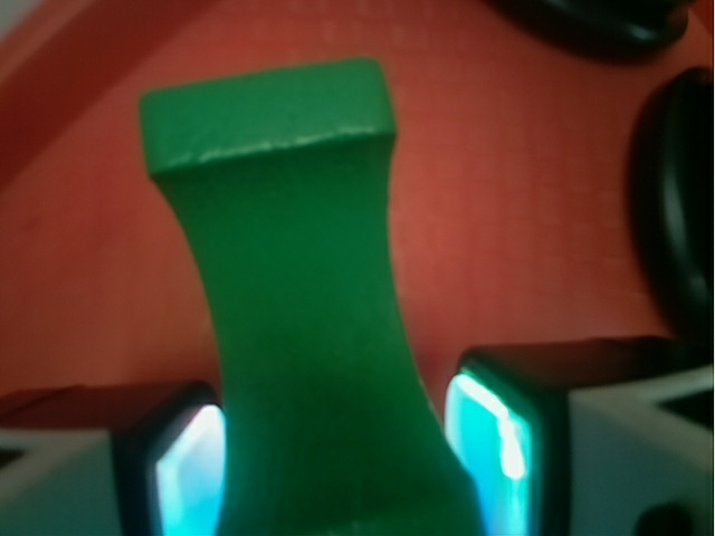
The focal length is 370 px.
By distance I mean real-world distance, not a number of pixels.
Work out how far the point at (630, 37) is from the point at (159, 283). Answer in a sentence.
A string stretched from the point at (630, 37) to the point at (159, 283) would measure 5.6 in.
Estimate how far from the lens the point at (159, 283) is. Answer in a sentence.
The estimated depth of the point at (159, 283) from the camera is 3.3 in.
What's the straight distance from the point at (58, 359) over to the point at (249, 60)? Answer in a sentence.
The straight-line distance between the point at (58, 359) and the point at (249, 60) is 3.3 in.
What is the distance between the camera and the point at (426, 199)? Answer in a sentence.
The point at (426, 199) sits 3.6 in from the camera.
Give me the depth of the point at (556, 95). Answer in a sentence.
The estimated depth of the point at (556, 95) from the camera is 3.9 in.
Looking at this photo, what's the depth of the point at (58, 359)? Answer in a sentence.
The distance from the camera to the point at (58, 359) comes out to 3.1 in.
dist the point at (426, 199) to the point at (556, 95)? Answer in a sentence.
The point at (426, 199) and the point at (556, 95) are 2.0 in apart.
